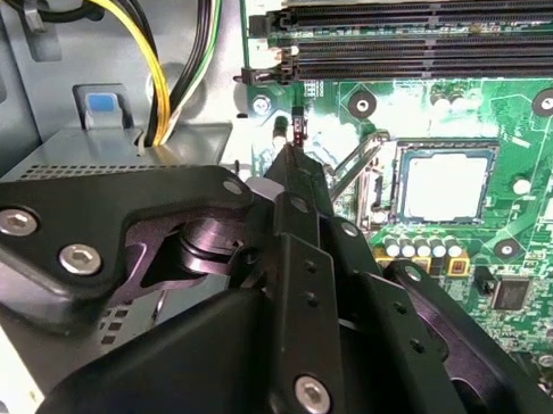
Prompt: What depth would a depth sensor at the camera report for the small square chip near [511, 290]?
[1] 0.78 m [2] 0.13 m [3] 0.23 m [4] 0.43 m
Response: 3

